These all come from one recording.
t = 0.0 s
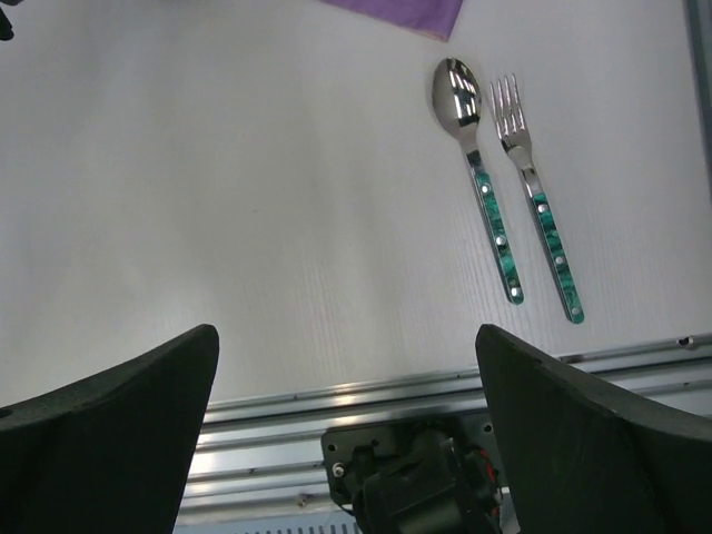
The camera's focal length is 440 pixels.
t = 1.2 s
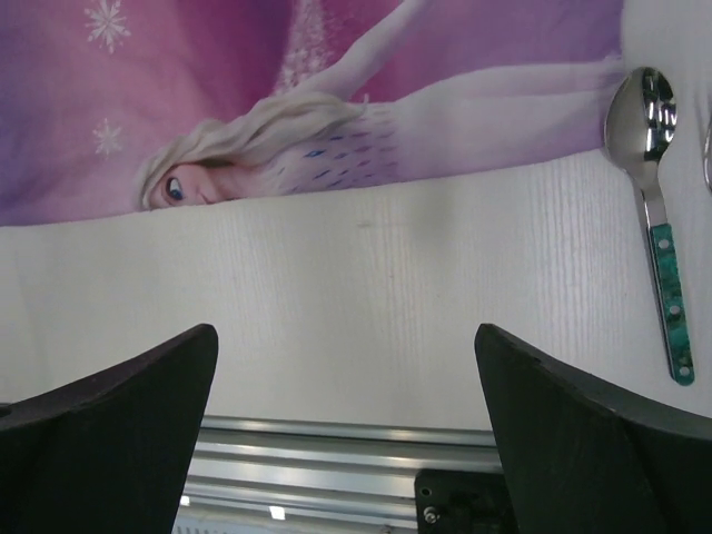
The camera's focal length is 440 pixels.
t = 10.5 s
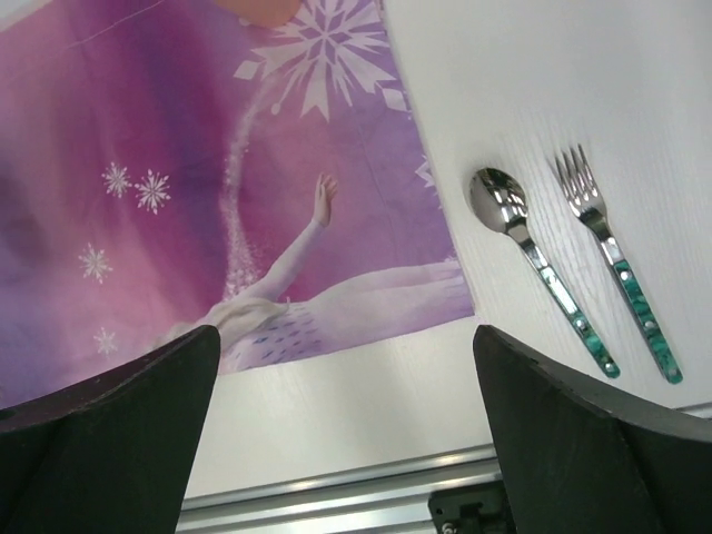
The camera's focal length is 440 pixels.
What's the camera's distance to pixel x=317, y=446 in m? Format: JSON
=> {"result_m": 0.456}
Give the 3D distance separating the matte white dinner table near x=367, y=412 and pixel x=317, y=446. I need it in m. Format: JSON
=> {"result_m": 0.071}
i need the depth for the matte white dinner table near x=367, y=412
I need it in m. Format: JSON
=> {"result_m": 0.435}
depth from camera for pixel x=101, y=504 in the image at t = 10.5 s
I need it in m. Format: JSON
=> {"result_m": 0.079}
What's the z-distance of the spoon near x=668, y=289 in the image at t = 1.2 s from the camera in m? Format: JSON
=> {"result_m": 0.287}
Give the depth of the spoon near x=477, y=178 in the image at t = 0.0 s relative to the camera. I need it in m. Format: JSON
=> {"result_m": 0.372}
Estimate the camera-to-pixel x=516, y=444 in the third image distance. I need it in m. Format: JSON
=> {"result_m": 0.112}
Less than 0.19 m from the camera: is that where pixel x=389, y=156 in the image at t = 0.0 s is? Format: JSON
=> {"result": false}
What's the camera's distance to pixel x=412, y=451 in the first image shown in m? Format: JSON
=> {"result_m": 0.347}
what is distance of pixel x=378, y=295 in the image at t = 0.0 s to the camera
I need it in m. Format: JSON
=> {"result_m": 0.393}
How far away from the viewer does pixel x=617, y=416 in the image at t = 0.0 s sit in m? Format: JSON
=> {"result_m": 0.074}
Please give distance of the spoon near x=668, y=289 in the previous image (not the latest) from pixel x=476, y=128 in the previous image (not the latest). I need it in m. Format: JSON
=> {"result_m": 0.167}
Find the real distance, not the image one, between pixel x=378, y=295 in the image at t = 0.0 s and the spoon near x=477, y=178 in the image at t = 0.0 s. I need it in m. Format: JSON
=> {"result_m": 0.133}
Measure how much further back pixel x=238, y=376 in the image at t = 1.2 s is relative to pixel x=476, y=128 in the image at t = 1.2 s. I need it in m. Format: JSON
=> {"result_m": 0.101}
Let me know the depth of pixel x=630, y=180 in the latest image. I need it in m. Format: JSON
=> {"result_m": 0.344}
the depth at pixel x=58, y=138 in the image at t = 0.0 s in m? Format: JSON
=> {"result_m": 0.411}
